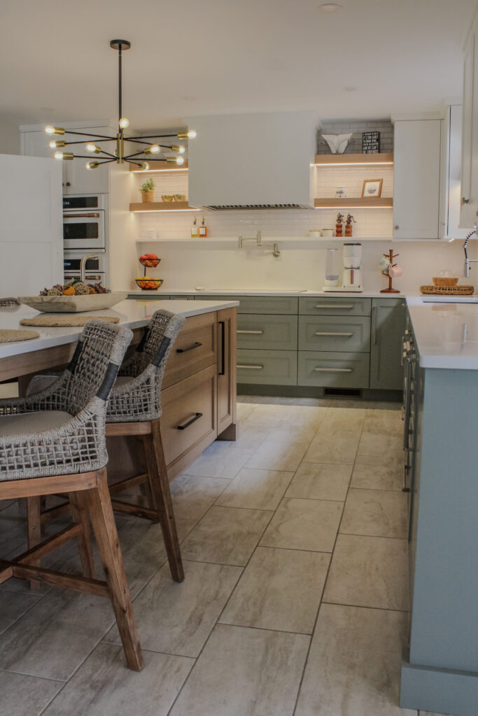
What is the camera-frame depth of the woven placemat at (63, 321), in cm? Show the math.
Edges: (21, 321), (119, 321)
Real size parallel to the image plane ≈ 35.5 cm
Apparent size = 119 - 21 = 98 px
Focal length ≈ 630 px
Depth = focal length · real size / apparent size = 630 · 35.5 / 98 = 228.2 cm
